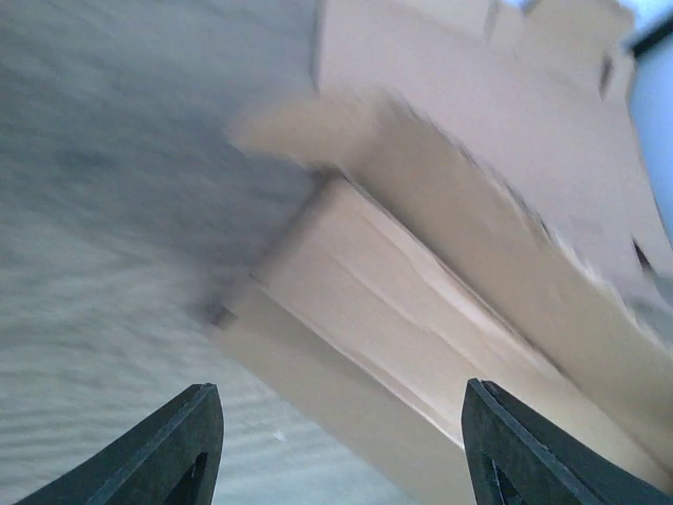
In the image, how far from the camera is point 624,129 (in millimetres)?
666

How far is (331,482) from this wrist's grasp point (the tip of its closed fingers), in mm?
263

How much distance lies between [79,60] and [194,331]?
249 mm

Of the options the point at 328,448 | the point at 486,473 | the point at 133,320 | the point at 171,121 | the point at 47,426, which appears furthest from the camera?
the point at 171,121

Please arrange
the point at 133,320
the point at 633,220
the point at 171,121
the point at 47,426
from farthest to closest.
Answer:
the point at 633,220 > the point at 171,121 > the point at 133,320 > the point at 47,426

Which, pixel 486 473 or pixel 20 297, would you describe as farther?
pixel 20 297

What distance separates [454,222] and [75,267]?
0.885ft

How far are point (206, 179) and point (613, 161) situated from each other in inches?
23.63

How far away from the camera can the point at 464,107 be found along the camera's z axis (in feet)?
1.71

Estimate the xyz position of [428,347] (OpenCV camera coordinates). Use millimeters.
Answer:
(39, 40, 182)

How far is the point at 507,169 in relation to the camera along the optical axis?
514 mm

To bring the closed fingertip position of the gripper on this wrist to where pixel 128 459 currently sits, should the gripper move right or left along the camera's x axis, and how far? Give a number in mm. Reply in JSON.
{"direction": "left", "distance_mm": 32}

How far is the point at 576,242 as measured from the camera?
52.4 centimetres

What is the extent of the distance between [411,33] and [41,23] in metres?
0.40

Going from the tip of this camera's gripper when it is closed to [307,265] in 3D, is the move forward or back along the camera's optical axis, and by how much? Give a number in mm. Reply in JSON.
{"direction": "forward", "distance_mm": 74}

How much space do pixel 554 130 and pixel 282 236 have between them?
449 mm

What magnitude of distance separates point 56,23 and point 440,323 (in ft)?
1.31

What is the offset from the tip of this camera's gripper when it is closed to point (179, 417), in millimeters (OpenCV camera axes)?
(-30, -6, -21)

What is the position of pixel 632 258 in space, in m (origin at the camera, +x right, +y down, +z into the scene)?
(0.402, 0.003, 0.561)

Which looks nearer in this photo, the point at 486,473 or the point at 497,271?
the point at 486,473

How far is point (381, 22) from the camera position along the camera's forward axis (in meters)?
0.51

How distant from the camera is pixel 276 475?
0.994 feet

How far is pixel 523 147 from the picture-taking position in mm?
543

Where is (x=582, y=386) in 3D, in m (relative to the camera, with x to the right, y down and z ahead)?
(0.114, 0.061, 0.192)

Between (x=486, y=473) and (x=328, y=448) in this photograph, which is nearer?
(x=486, y=473)

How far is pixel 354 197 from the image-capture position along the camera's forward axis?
16.6 cm

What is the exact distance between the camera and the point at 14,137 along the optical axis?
305 mm
